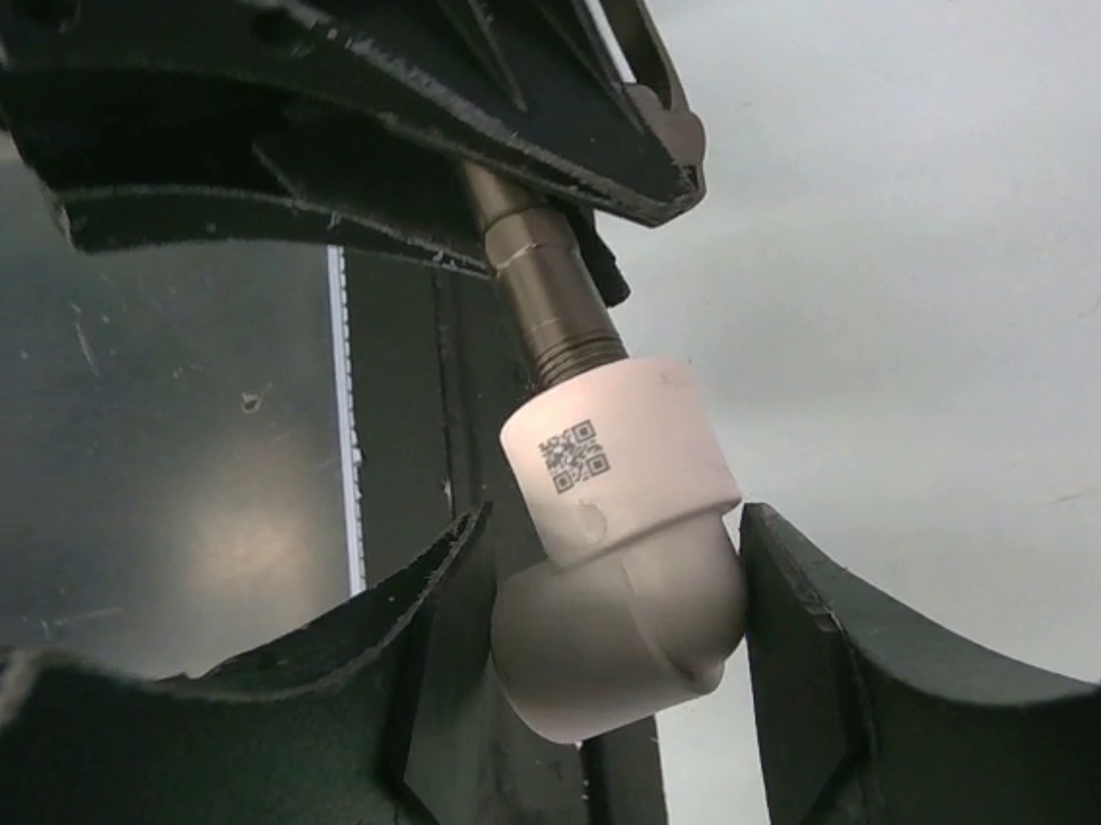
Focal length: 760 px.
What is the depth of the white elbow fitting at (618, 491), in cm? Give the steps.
Physical size ≈ 6.3 cm
Edges: (618, 362), (618, 726)
Size in the image = 726 - 362 = 364 px
Depth = focal length · physical size / size in the image = 760 · 6.3 / 364 = 13.2 cm
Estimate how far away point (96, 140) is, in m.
0.15
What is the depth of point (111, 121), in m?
0.15
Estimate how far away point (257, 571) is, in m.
0.45
